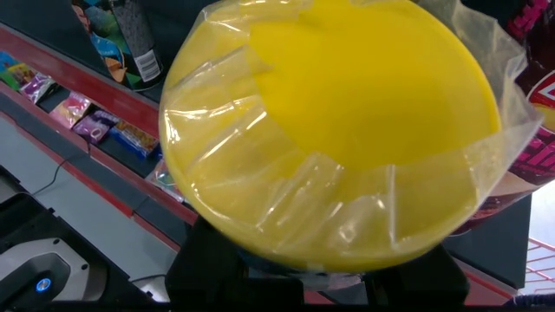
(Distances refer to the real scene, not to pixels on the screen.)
> What's the length of the vector from the point at x=35, y=187 to the point at x=45, y=272?
Taking depth into account, the point at x=35, y=187 and the point at x=45, y=272 are 1.172 m apart.
> Okay, the point at x=45, y=272 versus the point at x=166, y=237: which one's closer to the camera?
Of the point at x=45, y=272 and the point at x=166, y=237, the camera is closer to the point at x=45, y=272.
> Report the depth value at the point at x=134, y=270.
The point at x=134, y=270 lies at roughly 1.071 m from the camera.
> Quick one: depth of the point at x=124, y=99?
From where the picture was taken, the point at x=124, y=99 is about 0.355 m away.
> i need the depth for the point at x=35, y=187
The point at x=35, y=187 lies at roughly 1.244 m from the camera.
> How far does the camera sit from the point at x=144, y=87?
The camera is separated from the point at x=144, y=87 by 0.346 m.
> What's the range from the camera to the point at x=76, y=187?
Measured from the camera, the point at x=76, y=187 is 1.244 m away.
